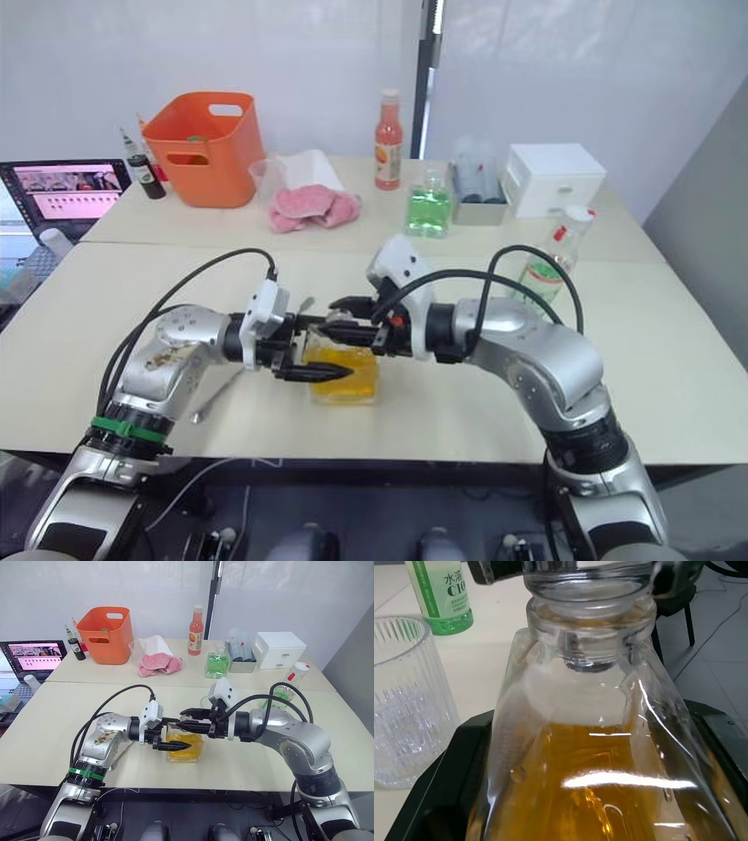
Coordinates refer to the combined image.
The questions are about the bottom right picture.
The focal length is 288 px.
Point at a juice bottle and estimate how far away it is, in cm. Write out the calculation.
Location: (435, 570)
Endpoints: (410, 576), (460, 564)
Size in the image = √((460 − 410)² + (576 − 564)²) = 51 px
Physical size ≈ 5.9 cm
Depth = focal length × physical size ÷ size in the image = 288 × 5.9 ÷ 51 = 33.3 cm
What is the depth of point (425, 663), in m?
0.158
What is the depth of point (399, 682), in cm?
14.8
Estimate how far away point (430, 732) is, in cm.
17.6
